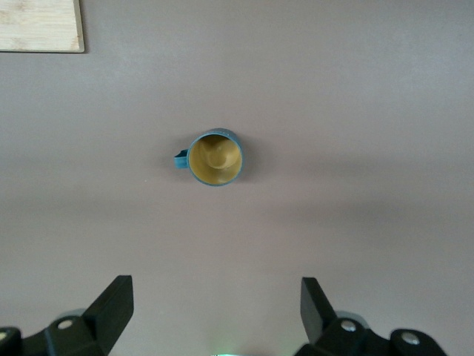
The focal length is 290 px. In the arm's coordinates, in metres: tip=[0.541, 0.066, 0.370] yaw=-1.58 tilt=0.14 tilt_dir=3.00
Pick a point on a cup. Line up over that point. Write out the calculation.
Cup: at (212, 159)
Going straight down, the gripper lands at: (233, 164)
Offset right in the image ≈ -0.039 m
Offset up in the image ≈ 0.006 m
Image right, in the arm's axes = (cos(yaw), sin(yaw)) = (cos(-1.58), sin(-1.58)) = (-0.009, -1.000)
Image up, in the arm's axes = (-sin(yaw), cos(yaw)) = (1.000, -0.009)
Move = offset right · image right + offset up · image up = -0.039 · (-0.009, -1.000) + 0.006 · (1.000, -0.009) = (0.006, 0.039) m
New position = tip + move = (0.541, 0.066) + (0.006, 0.039) = (0.547, 0.105) m
Distance to move = √(0.006² + 0.039²) = 0.039 m
Lined up before moving (within 0.02 m)? 0.039 ≥ 0.02, so no
